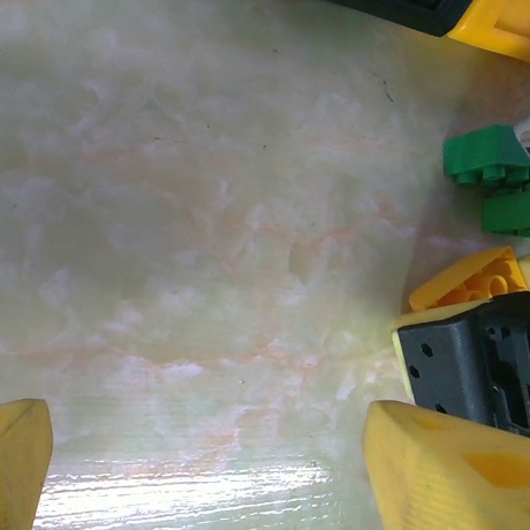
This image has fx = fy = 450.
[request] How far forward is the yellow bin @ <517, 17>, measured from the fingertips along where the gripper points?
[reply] 6.8 inches
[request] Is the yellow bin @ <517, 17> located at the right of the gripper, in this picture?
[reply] yes
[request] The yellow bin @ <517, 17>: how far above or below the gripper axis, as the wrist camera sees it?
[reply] 2.6 inches up
